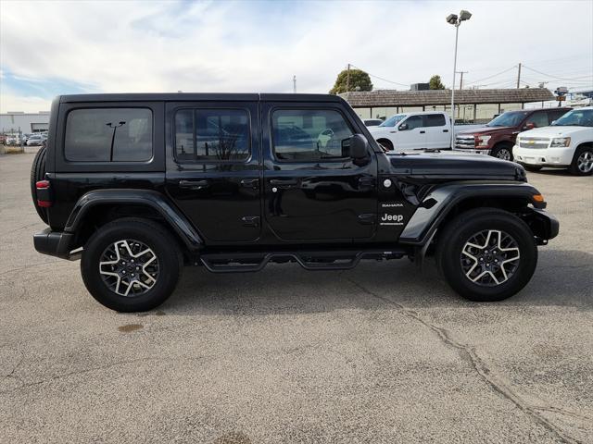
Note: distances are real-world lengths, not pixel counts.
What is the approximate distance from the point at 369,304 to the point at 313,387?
1.44m

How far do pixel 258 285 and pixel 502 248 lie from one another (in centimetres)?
238

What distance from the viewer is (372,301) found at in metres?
4.20

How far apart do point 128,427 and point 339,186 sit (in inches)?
97.7

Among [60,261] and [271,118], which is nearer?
[271,118]

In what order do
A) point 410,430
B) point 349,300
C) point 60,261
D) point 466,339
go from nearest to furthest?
point 410,430 < point 466,339 < point 349,300 < point 60,261

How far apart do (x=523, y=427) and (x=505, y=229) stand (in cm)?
201

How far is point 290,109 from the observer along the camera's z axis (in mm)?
4016

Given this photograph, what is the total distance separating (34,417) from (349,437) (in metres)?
1.77

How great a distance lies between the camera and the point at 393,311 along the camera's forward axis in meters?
3.95

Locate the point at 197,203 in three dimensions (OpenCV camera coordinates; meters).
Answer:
(-0.86, -0.17, 3.95)

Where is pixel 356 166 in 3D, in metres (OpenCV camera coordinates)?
(0.53, -0.50, 4.03)

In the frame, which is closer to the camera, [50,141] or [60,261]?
[50,141]

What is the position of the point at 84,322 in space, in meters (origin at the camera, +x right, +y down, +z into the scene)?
(-1.80, 0.86, 3.84)

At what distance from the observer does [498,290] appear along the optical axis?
159 inches

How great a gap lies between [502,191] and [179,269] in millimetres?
2935

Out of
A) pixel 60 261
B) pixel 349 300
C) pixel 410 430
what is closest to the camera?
pixel 410 430

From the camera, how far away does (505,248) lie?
406cm

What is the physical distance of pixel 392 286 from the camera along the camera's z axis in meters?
4.59

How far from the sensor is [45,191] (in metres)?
3.85

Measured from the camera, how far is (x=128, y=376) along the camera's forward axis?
2.96 meters

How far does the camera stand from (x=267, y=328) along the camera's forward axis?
3660 millimetres

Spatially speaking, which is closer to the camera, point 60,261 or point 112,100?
point 112,100
